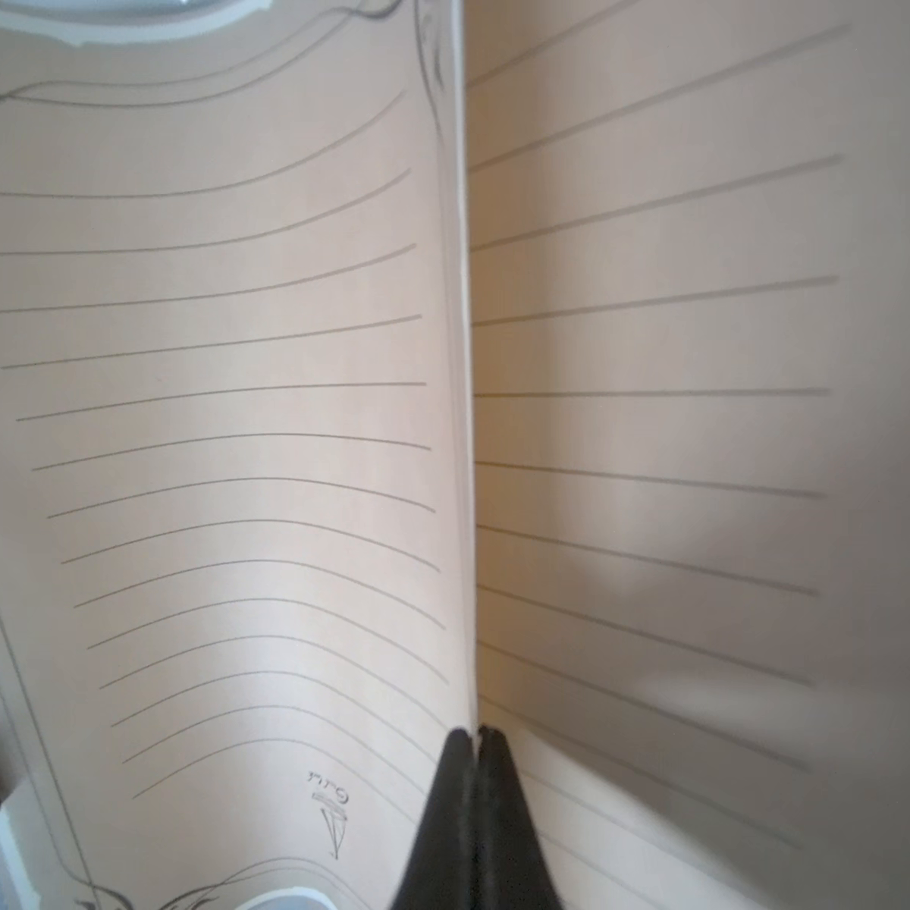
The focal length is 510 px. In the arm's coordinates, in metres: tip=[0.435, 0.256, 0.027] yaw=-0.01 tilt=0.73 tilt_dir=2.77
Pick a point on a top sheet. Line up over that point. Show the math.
Top sheet: pixel (231, 434)
Spot straight below the gripper: (528, 700)
Offset right in the image ≈ -0.086 m
Offset up in the image ≈ 0.044 m
Image right, in the arm's axes = (cos(yaw), sin(yaw)) = (cos(-0.01), sin(-0.01)) = (1.000, -0.010)
Image up, in the arm's axes = (-sin(yaw), cos(yaw)) = (0.010, 1.000)
Move = offset right × image right + offset up × image up = -0.086 × (1.000, -0.010) + 0.044 × (0.010, 1.000) = (-0.086, 0.045) m
New position = tip + move = (0.435, 0.256) + (-0.086, 0.045) = (0.349, 0.301) m
Length of the move = √((-0.086)² + 0.045²) = 0.097 m
Lined up to begin with (within 0.02 m)? 0.097 ≥ 0.02, so no
